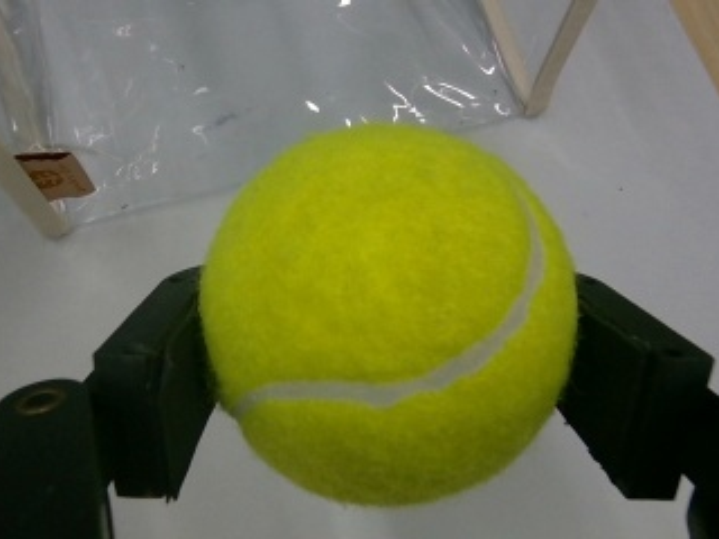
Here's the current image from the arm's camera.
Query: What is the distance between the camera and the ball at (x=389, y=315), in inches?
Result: Maybe 2.5 inches.
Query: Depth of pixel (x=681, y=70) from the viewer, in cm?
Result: 28.7 centimetres or so.
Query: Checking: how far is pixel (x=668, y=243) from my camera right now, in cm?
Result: The depth is 25.6 centimetres.
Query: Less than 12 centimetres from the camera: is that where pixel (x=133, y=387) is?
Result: yes
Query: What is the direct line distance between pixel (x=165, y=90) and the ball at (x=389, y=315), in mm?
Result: The distance is about 219 millimetres.
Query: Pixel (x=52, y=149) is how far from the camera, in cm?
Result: Looks like 22.0 centimetres.
